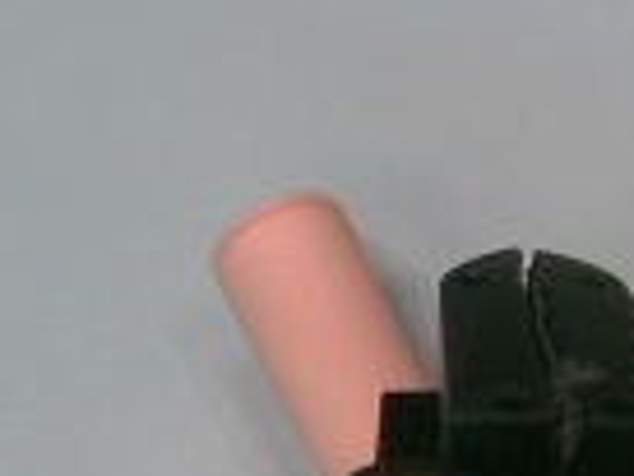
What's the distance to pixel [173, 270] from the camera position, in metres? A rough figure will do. Looks like 0.25 metres.
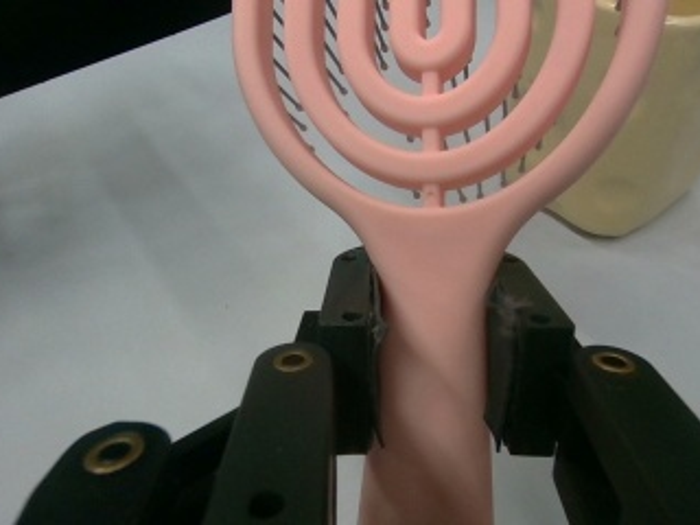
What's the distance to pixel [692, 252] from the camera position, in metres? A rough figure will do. Looks like 0.22 metres.
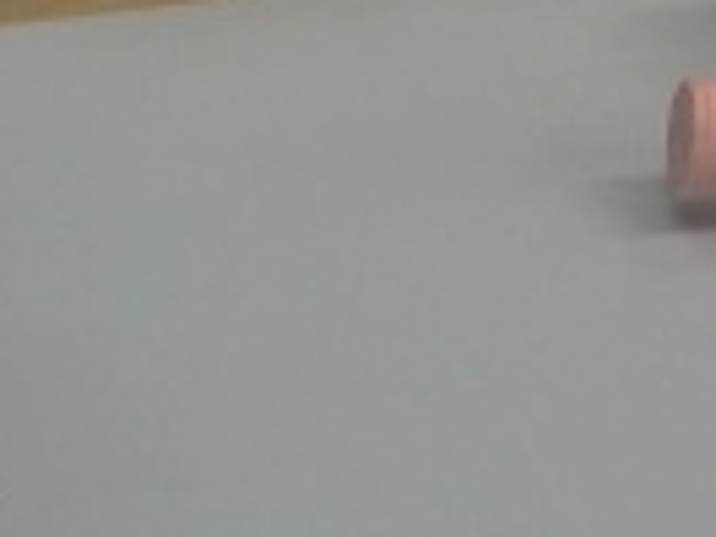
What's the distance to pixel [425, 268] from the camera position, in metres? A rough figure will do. Looks like 0.30 metres.
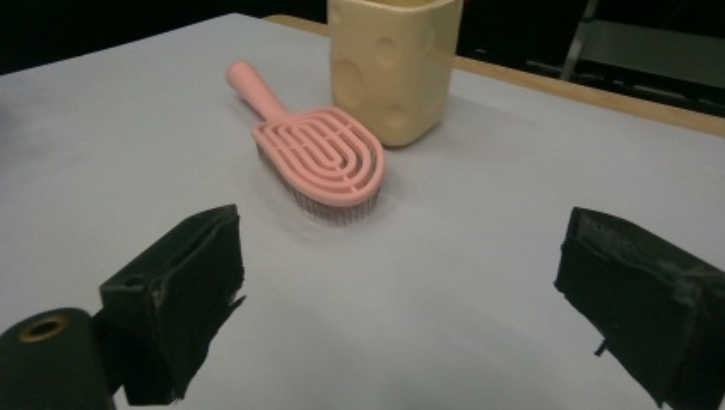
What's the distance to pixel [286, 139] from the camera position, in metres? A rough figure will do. Looks like 0.27 metres.
